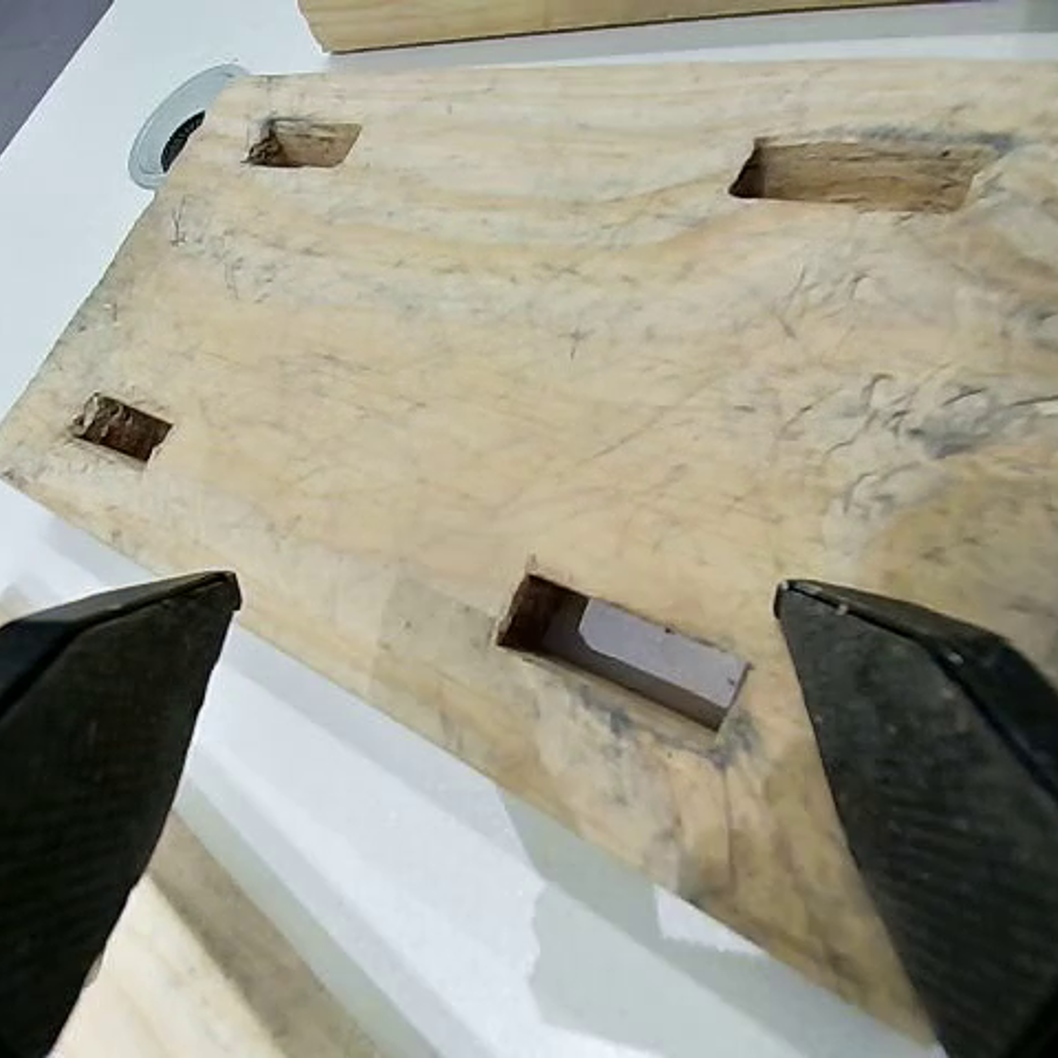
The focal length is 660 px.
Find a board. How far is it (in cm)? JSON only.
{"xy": [446, 353], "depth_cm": 13.8}
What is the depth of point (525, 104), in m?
0.152
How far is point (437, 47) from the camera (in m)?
0.218
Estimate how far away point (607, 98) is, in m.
0.142
